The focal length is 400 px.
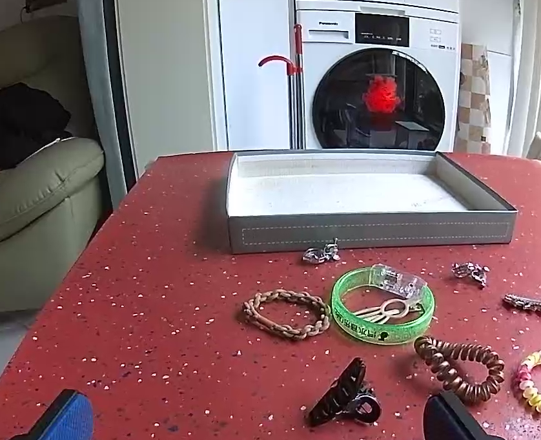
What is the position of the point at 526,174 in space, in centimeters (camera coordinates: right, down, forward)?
(43.6, -9.3, 58.0)

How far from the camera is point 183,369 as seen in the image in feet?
0.764

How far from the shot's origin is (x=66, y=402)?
0.284ft

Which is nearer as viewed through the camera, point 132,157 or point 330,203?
point 330,203

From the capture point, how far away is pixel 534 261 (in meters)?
0.331

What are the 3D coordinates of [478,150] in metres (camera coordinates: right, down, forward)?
(0.843, -0.309, 1.457)

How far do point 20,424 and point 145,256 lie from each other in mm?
205

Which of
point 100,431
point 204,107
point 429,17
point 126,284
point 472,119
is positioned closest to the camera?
point 100,431

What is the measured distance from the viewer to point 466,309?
0.274 m

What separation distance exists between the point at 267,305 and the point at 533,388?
0.194 m

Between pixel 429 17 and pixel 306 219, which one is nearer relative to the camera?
pixel 306 219

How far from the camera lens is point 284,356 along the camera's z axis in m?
0.239

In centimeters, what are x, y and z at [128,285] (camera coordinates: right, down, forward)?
(-12.2, 5.4, 32.3)

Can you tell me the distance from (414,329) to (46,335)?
0.881ft

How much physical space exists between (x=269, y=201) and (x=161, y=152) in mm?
818

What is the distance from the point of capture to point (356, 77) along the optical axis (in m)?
1.333

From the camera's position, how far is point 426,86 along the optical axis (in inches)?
52.36

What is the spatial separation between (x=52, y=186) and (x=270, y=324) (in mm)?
826

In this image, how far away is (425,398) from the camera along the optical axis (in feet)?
0.657

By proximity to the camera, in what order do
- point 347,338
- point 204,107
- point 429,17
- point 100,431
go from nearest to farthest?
point 100,431
point 347,338
point 204,107
point 429,17

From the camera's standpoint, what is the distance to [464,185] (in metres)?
0.465

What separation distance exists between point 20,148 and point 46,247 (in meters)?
0.366

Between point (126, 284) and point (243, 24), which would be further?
point (243, 24)
